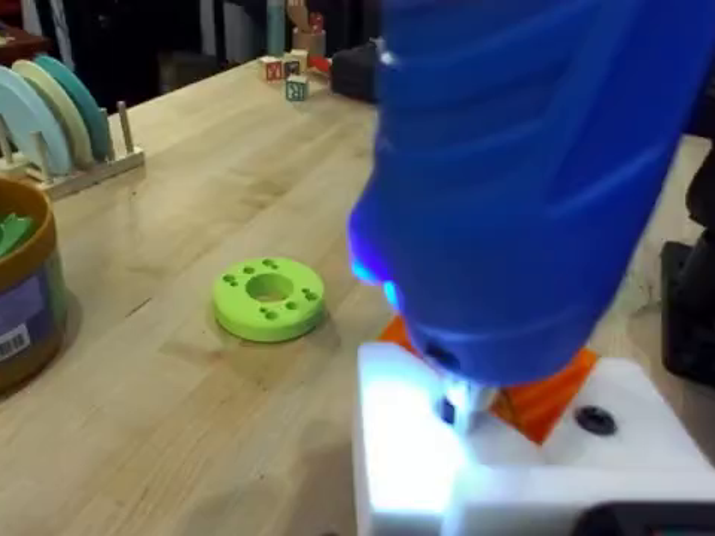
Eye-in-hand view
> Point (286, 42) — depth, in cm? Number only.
111.3
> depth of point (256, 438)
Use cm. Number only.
33.2
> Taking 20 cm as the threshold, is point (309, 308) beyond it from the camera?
Yes
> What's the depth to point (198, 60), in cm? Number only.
246.7
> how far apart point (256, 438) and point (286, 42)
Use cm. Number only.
97.0
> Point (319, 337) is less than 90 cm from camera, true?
Yes
